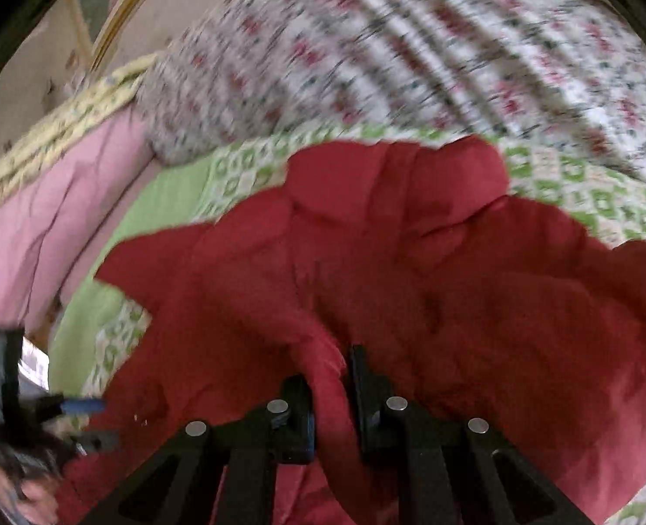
- distance from camera to pixel x=190, y=109?
- 18 inches
- Which is more close to camera, pixel x=214, y=431 or pixel x=250, y=211?
- Pixel x=214, y=431
- What is the Euclidean distance between pixel x=415, y=197 and pixel x=214, y=431?
- 10 inches
- Along the viewing direction, how far away is pixel x=167, y=314?
- 10 inches
- How far away does pixel x=455, y=209 sit from the point where this was shot?
- 9 inches
- Is pixel x=525, y=119 less than 20 inches from the camera? Write 1 for yes and 0 for no.
- 1
- what depth is pixel x=415, y=197 at
- 10 inches
- How much distance lies between pixel x=455, y=209 and pixel x=250, y=211, point to point?
- 9 inches
